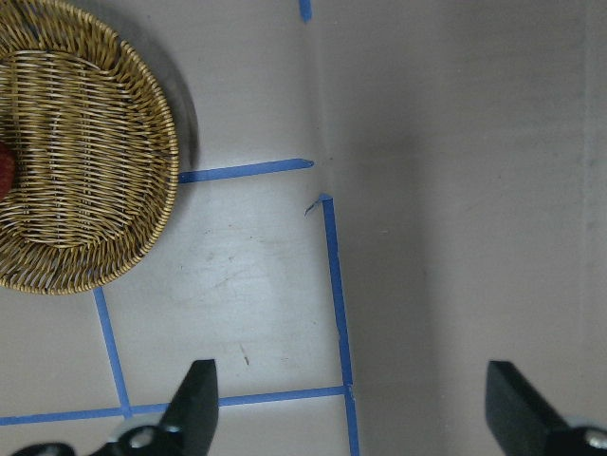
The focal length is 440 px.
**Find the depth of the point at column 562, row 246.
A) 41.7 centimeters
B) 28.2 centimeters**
A

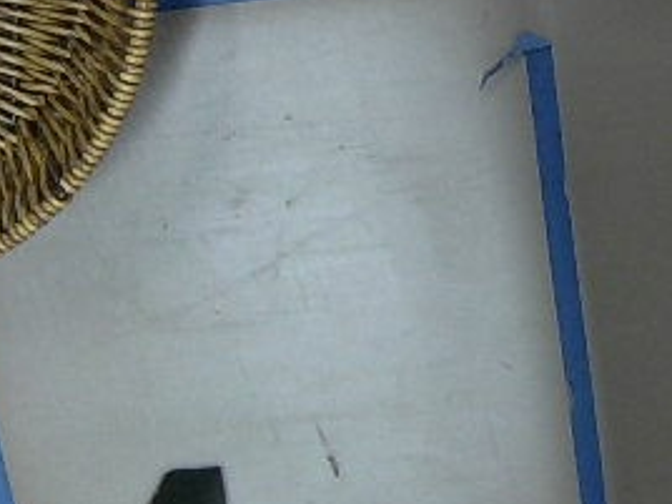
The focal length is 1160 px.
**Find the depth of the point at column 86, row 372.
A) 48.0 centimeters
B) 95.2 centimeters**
A

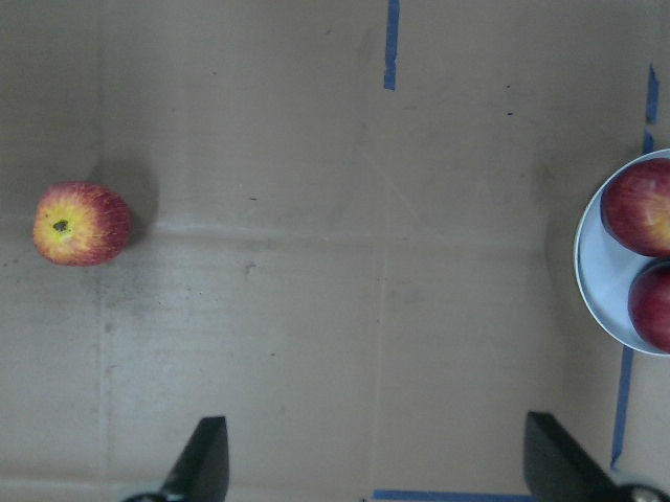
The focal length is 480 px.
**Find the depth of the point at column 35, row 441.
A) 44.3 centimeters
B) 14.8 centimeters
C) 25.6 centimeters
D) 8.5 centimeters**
A

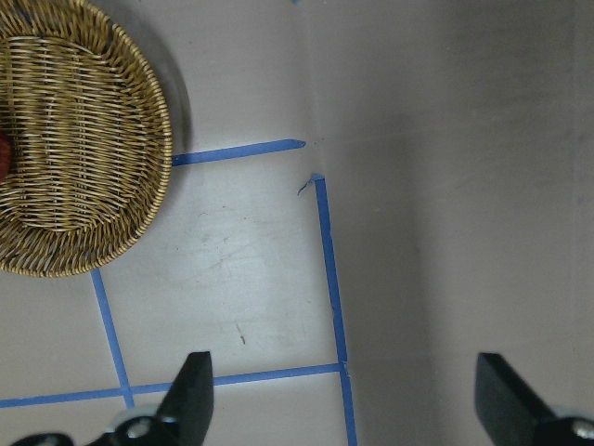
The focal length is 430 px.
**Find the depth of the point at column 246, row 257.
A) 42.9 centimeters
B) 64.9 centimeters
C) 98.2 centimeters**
A

